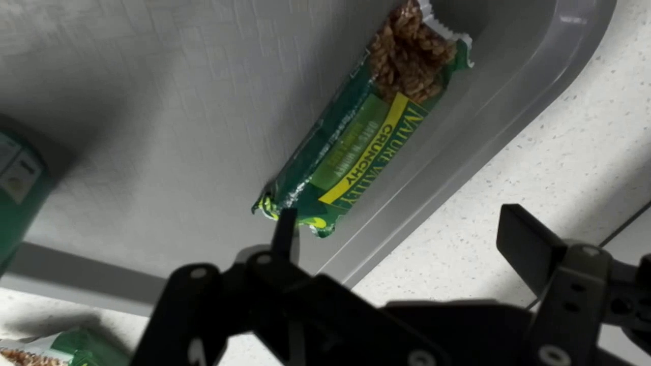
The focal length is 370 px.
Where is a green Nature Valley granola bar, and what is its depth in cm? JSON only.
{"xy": [387, 97], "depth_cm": 16.6}
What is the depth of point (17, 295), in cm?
22.1
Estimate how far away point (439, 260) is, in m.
0.296
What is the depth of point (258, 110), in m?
0.183
